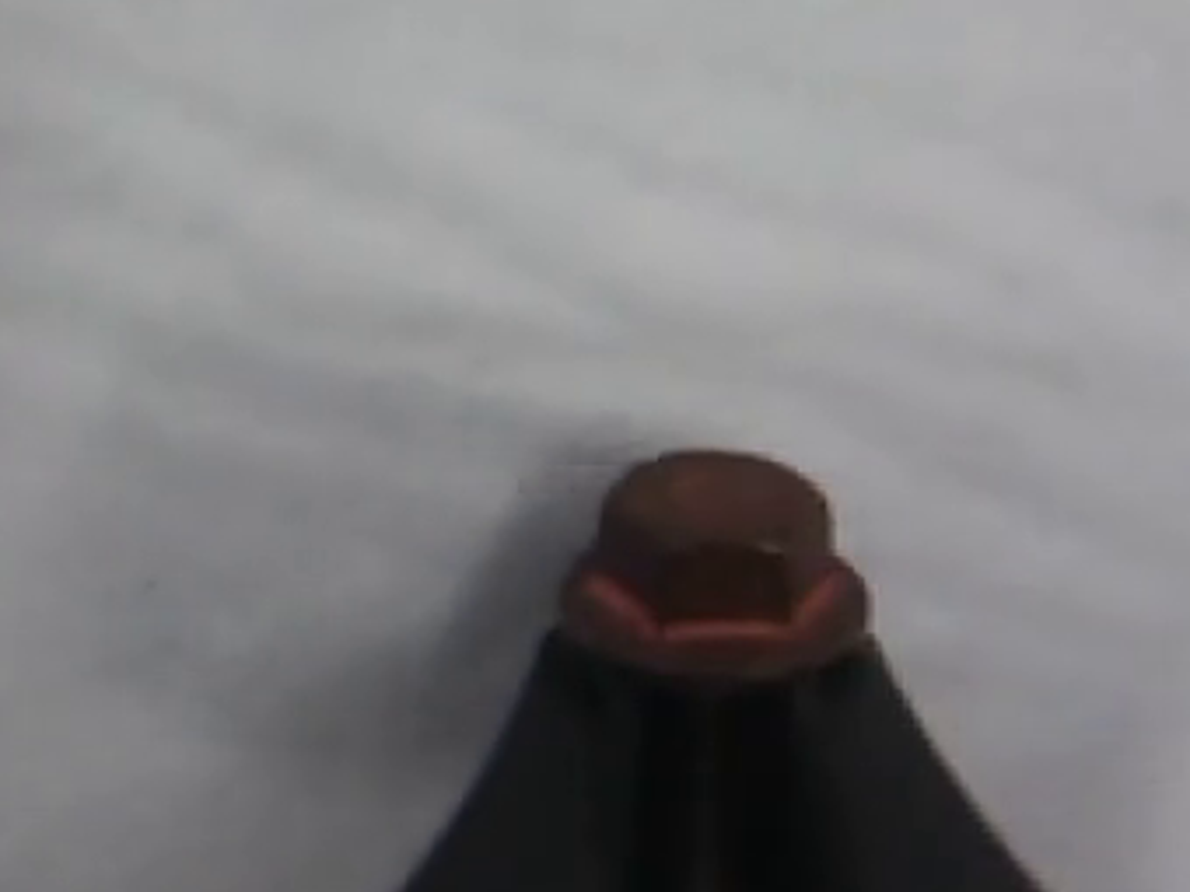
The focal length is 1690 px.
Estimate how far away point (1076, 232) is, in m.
0.134
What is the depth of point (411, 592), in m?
0.123
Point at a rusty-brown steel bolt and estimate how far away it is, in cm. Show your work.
Pixel: (712, 578)
Endpoints: (579, 566), (845, 566)
Apparent size = 845 - 579 = 266 px
True size ≈ 1.7 cm
Depth = focal length · true size / apparent size = 1690 · 1.7 / 266 = 10.8 cm
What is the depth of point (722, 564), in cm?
10.5
